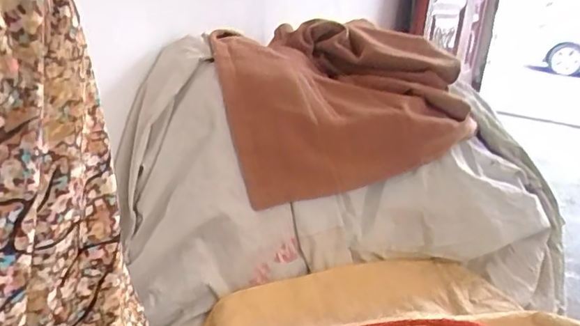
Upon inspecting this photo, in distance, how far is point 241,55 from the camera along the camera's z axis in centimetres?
100.1

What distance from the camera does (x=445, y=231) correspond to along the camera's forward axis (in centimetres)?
96.7

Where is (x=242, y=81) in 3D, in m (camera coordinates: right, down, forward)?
(-0.084, -0.146, 0.951)

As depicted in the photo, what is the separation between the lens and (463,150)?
1.06 meters

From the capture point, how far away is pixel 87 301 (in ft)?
0.87

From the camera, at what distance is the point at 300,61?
1036 millimetres

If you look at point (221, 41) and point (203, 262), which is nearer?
point (203, 262)

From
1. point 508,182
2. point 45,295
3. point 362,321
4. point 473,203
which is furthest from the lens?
point 508,182

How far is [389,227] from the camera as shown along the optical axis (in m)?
0.96

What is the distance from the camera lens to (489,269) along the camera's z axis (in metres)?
1.05

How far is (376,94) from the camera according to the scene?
101.5 cm

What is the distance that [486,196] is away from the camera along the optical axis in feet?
3.32

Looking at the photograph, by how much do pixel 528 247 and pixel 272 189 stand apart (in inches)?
21.22

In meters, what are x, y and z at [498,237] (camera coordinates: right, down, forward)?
(0.392, 0.139, 1.002)

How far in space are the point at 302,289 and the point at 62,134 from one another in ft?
2.29

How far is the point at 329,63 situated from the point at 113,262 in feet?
3.05

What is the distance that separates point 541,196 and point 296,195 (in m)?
0.61

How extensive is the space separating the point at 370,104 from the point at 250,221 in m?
0.31

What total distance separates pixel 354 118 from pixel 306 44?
27.0cm

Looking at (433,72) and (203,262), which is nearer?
(203,262)

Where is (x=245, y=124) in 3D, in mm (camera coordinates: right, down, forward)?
(-76, -66, 905)

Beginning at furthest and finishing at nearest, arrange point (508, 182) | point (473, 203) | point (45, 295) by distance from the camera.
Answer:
point (508, 182), point (473, 203), point (45, 295)
